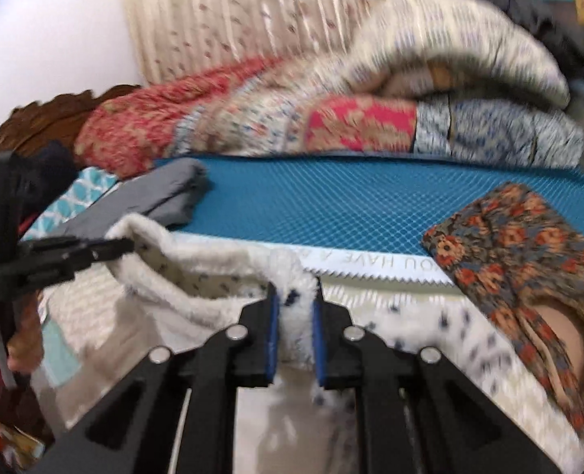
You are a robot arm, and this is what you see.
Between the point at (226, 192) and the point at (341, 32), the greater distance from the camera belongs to the point at (341, 32).
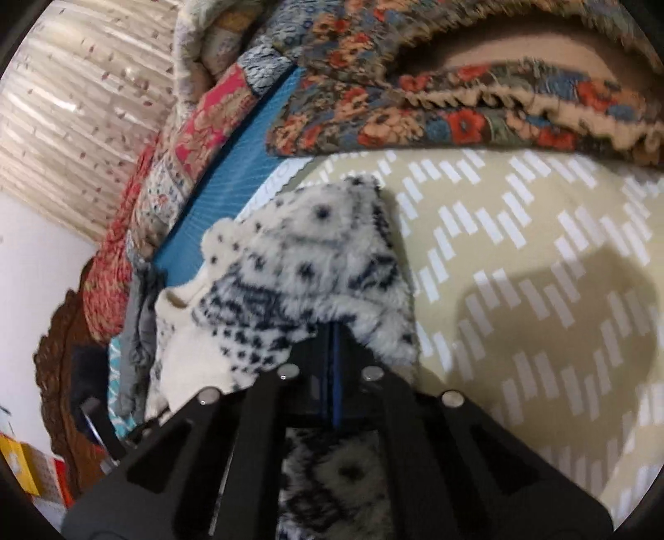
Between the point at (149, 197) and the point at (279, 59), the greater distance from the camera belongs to the point at (149, 197).
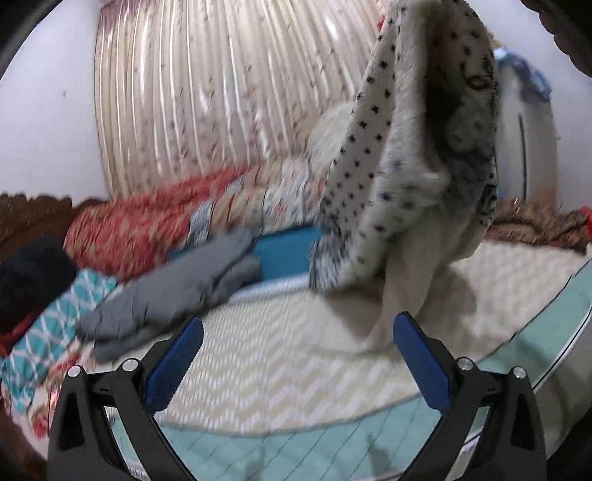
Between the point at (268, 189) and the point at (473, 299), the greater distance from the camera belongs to the point at (268, 189).
